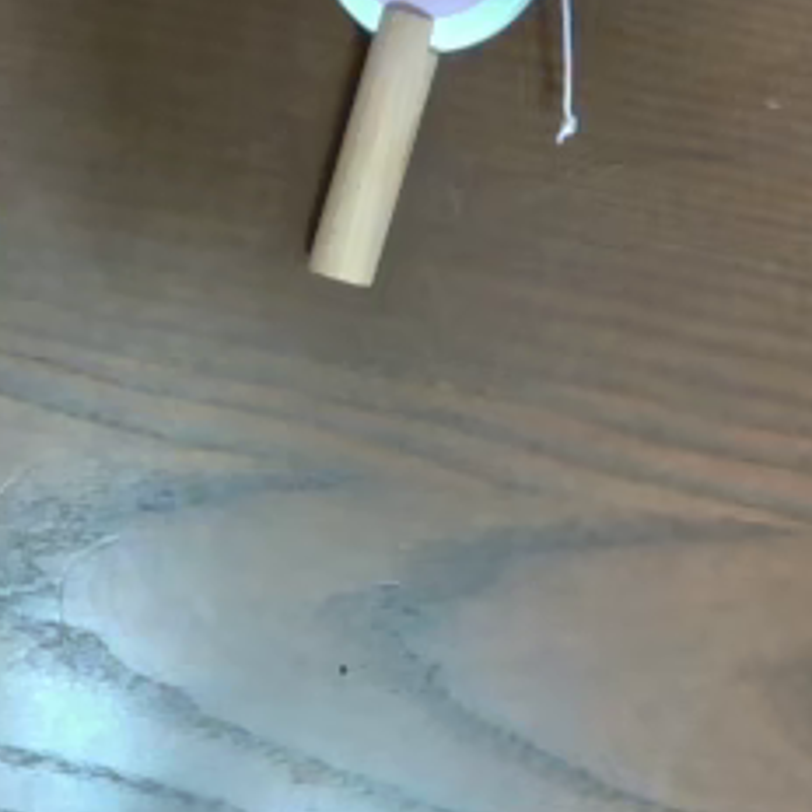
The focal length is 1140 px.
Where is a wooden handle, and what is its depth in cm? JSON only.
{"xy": [400, 57], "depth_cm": 23.9}
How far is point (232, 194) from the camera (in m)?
0.257
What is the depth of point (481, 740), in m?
0.268
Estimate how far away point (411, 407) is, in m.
0.263
